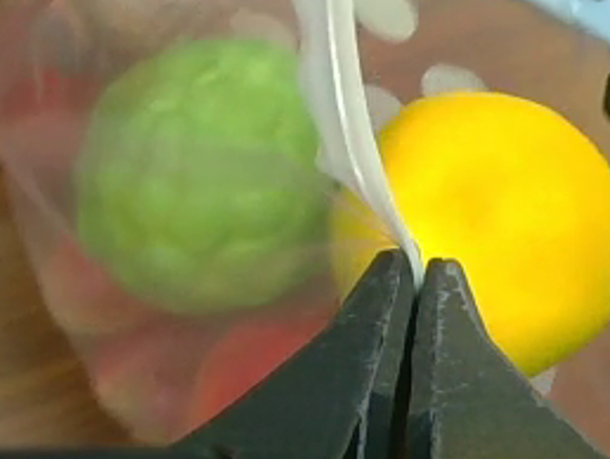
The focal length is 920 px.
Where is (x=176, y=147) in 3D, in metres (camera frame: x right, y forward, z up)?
(-0.029, 0.223, 0.019)

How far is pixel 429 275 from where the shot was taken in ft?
0.432

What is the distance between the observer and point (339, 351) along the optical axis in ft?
0.337

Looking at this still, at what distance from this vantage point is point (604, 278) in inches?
8.13

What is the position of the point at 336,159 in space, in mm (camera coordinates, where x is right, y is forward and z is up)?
(5, 146, 11)

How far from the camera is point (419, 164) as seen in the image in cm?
20.5

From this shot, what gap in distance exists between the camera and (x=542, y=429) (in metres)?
0.080

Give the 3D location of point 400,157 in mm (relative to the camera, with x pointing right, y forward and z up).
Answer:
(21, 206, 16)

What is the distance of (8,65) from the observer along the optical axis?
0.364 m

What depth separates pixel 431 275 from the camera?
0.430ft

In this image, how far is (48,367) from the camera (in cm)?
37.0

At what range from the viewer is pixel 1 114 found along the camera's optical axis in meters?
0.355
